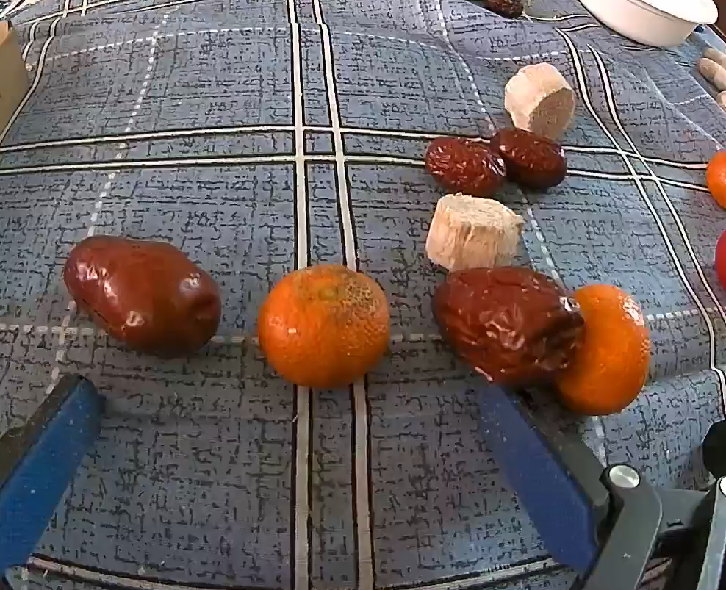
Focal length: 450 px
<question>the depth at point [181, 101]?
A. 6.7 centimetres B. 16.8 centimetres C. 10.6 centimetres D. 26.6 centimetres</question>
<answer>B.</answer>
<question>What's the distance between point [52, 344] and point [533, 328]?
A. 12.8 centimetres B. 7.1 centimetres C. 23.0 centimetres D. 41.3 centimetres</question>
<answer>A.</answer>
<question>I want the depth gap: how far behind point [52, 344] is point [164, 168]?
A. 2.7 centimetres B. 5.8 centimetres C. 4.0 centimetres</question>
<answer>C.</answer>
